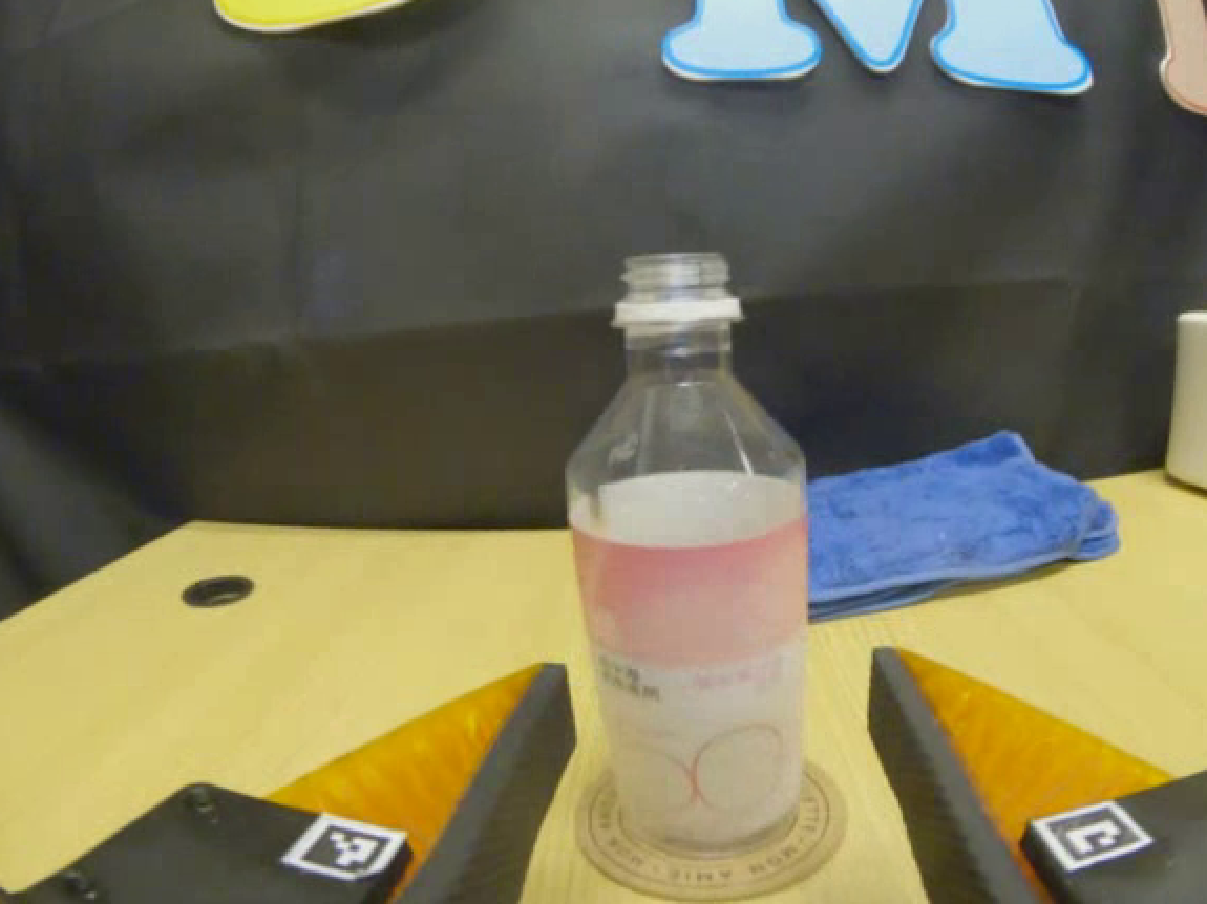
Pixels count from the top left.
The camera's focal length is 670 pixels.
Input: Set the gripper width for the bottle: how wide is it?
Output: ~0.058 m
